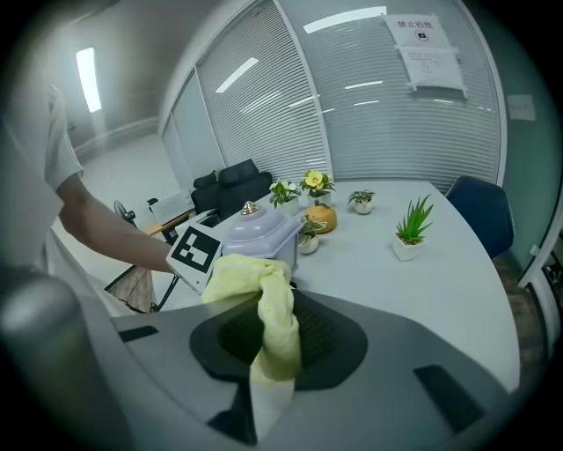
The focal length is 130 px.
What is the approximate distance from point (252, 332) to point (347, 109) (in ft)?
3.124

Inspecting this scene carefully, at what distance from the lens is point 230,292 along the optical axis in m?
0.096

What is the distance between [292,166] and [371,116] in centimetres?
60.7

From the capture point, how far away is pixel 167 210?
1.240 m

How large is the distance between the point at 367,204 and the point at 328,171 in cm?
52.4

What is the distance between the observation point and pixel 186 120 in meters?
1.357

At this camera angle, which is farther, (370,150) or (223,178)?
(223,178)

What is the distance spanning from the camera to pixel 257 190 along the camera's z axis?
1.036m

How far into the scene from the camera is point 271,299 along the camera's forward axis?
0.292 feet

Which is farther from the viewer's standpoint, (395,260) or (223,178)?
(223,178)

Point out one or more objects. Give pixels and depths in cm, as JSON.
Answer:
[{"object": "cloth", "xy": [265, 309], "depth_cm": 8.4}]

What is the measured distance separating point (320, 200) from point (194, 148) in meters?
2.012

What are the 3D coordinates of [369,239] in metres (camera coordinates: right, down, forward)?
(0.229, 0.038, 0.298)

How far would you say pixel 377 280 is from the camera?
7.96 inches

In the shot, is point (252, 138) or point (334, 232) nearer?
point (334, 232)

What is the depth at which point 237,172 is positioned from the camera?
1.046 meters

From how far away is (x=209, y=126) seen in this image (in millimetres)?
1175

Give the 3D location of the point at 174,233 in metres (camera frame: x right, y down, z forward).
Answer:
(-1.426, 0.129, 1.520)
